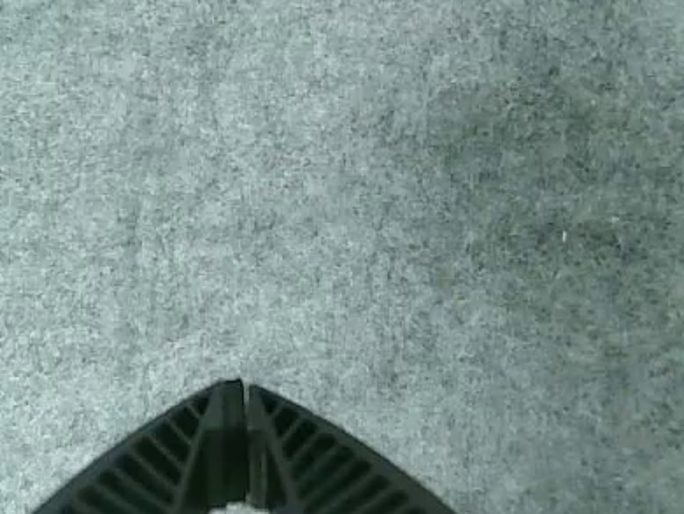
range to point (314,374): 25.1 centimeters
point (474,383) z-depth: 25.4 centimeters
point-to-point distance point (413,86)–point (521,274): 6.6 centimeters
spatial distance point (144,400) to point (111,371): 1.4 centimeters
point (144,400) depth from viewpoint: 24.7 centimeters
